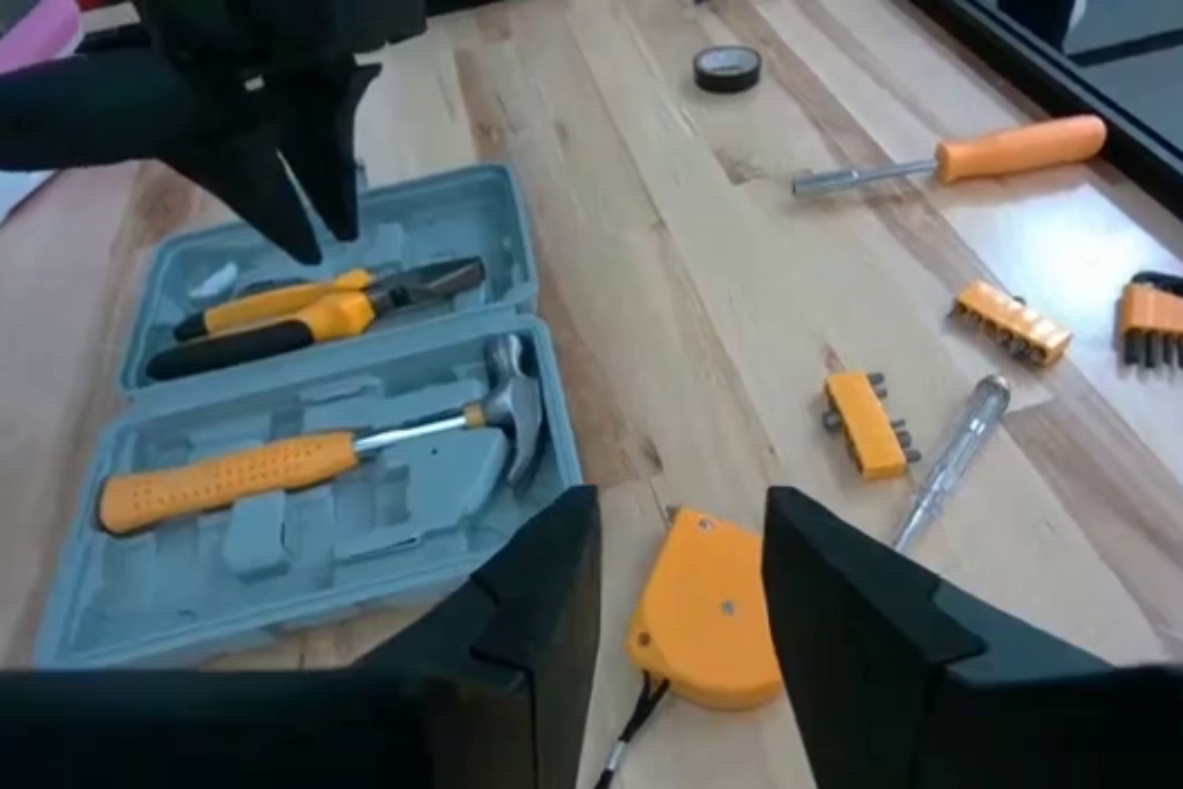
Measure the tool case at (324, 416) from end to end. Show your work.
True size: about 20.3 cm
Edges: (86, 474), (554, 361)
Size in pixels = sqrt((554 - 86)^2 + (474 - 361)^2) = 481 px
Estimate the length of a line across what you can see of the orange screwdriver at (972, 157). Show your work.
True size: about 16.7 cm
Edges: (794, 190), (1105, 133)
Size in pixels = sqrt((1105 - 794)^2 + (190 - 133)^2) = 316 px
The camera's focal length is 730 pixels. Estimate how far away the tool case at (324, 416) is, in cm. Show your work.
Depth = focal length * true size / size in pixels = 730 * 20.3 / 481 = 30.8 cm
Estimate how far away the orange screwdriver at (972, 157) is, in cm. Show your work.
Depth = focal length * true size / size in pixels = 730 * 16.7 / 316 = 38.6 cm
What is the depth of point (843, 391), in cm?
30.8
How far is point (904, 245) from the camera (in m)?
0.374
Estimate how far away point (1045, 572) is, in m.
0.260
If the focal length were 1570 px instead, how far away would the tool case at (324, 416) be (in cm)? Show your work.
Depth = focal length * true size / size in pixels = 1570 * 20.3 / 481 = 66.3 cm
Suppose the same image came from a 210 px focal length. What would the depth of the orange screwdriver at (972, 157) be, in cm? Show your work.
Depth = focal length * true size / size in pixels = 210 * 16.7 / 316 = 11.1 cm
